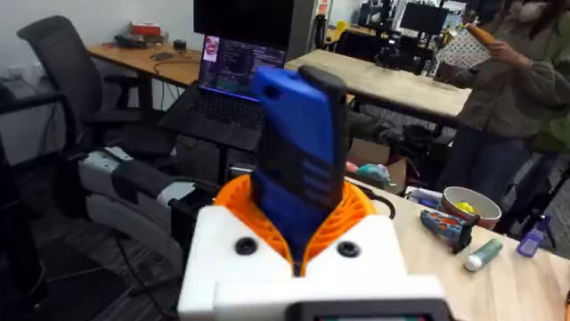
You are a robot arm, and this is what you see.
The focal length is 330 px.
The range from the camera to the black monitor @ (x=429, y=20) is 4.12m.
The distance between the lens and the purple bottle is 0.75m.
